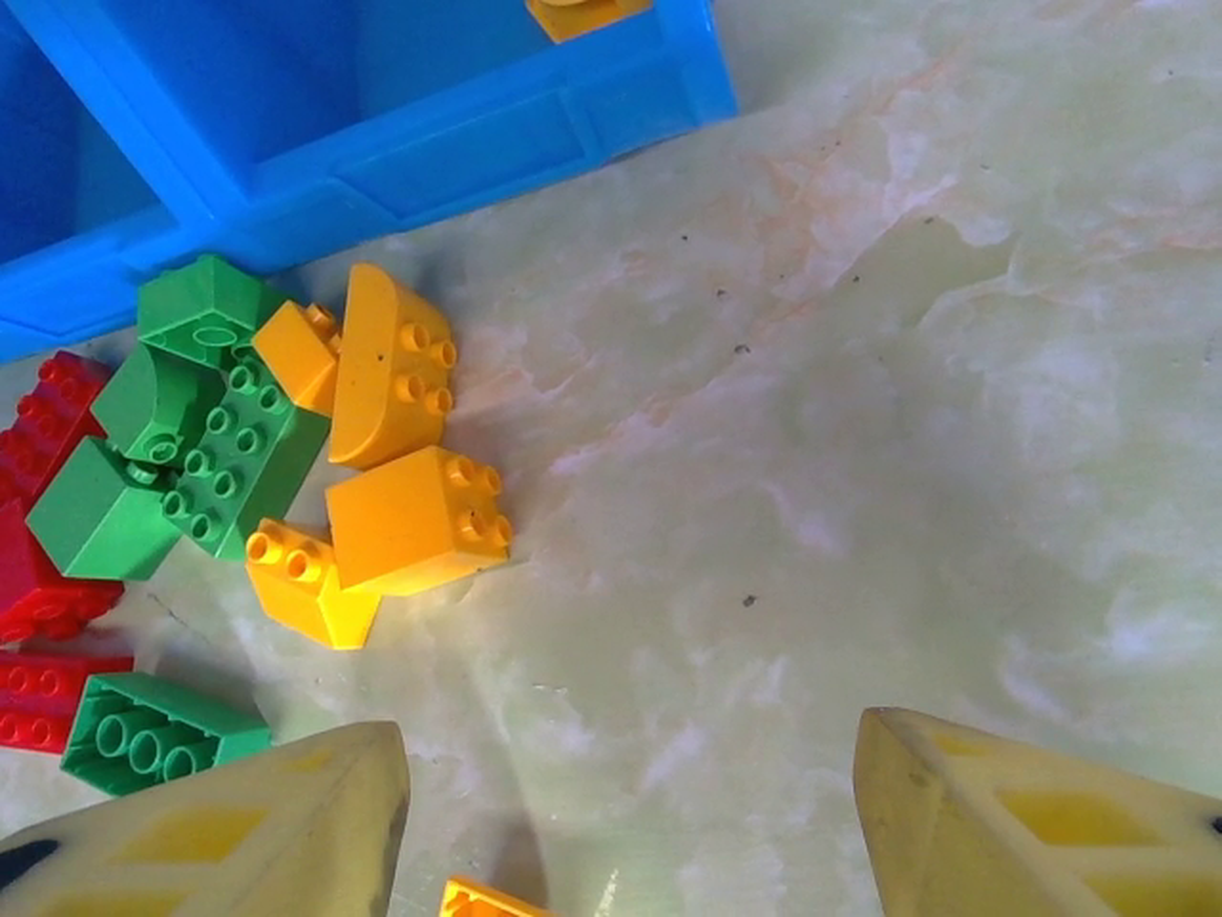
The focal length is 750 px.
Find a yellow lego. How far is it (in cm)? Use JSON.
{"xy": [417, 524], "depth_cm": 20.5}
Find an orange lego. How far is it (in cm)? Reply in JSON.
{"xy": [291, 562], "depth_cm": 21.5}
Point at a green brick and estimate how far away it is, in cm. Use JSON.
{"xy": [100, 524], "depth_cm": 24.7}
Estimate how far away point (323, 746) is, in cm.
8.3
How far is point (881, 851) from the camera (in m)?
0.086
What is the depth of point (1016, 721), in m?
0.176
